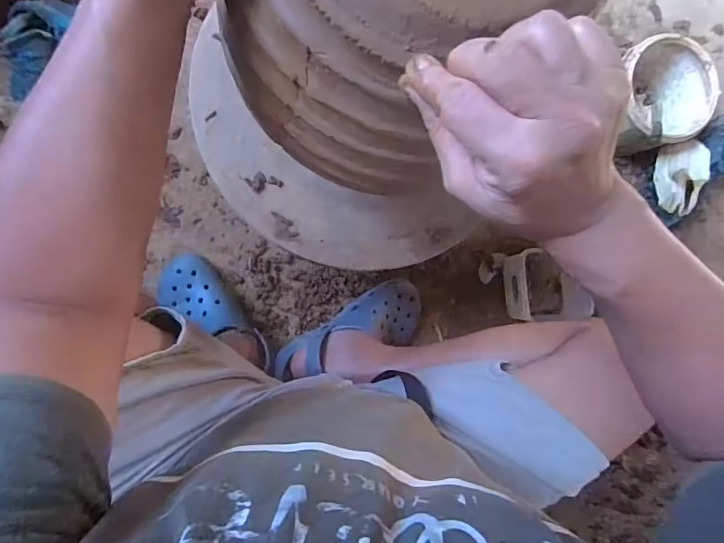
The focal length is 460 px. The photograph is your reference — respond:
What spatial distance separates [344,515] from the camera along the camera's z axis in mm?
243

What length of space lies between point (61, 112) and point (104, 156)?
0.030m

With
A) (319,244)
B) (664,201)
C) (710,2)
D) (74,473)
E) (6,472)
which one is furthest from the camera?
(710,2)

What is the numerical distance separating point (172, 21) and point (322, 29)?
0.089m

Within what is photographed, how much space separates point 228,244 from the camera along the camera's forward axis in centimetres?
79.2

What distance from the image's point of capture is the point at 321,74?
0.285 meters

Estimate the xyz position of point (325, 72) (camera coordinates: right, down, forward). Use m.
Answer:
(-0.023, -0.123, 0.284)

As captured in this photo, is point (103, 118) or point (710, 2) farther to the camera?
point (710, 2)

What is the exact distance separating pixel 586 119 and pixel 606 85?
0.081ft

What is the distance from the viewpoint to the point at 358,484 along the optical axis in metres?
0.275

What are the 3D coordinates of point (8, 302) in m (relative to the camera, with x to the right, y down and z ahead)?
(-0.190, 0.016, 0.250)

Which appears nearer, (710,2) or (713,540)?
(713,540)

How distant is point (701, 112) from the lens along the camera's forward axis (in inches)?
31.96

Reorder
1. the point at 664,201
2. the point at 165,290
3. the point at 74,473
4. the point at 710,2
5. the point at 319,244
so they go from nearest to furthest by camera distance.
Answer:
1. the point at 74,473
2. the point at 319,244
3. the point at 165,290
4. the point at 664,201
5. the point at 710,2

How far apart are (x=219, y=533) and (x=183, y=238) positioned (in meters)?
0.640

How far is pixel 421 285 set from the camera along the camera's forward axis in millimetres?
837

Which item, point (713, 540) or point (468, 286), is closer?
point (713, 540)

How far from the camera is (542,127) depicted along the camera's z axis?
21.0cm

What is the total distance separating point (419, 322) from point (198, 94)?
20.25 inches

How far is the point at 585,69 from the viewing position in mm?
216

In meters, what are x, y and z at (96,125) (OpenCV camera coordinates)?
(-0.152, -0.083, 0.265)

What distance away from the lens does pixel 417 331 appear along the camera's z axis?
2.723 feet

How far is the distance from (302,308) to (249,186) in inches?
12.58
